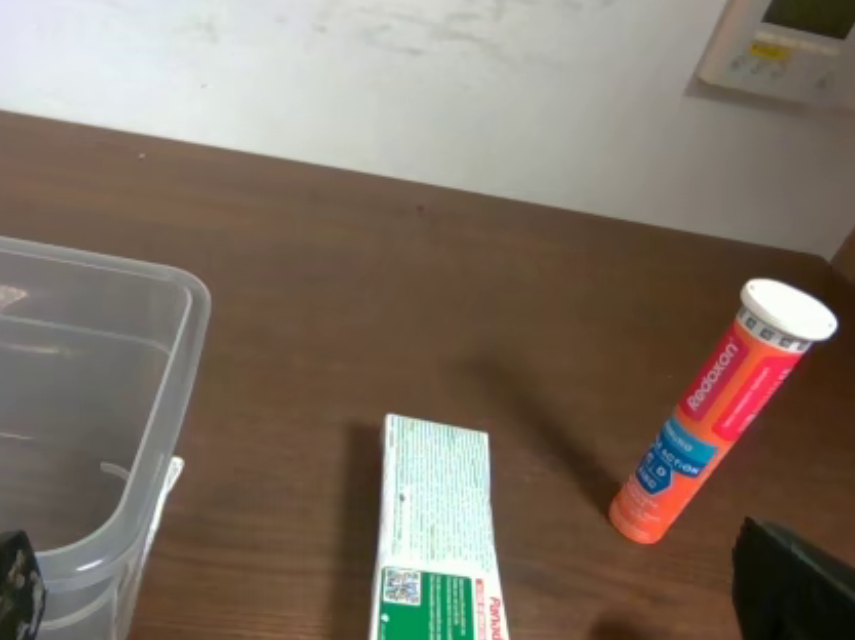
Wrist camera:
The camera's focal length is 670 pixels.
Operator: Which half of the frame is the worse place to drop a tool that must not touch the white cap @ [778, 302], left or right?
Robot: right
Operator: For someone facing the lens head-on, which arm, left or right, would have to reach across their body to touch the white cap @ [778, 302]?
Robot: right
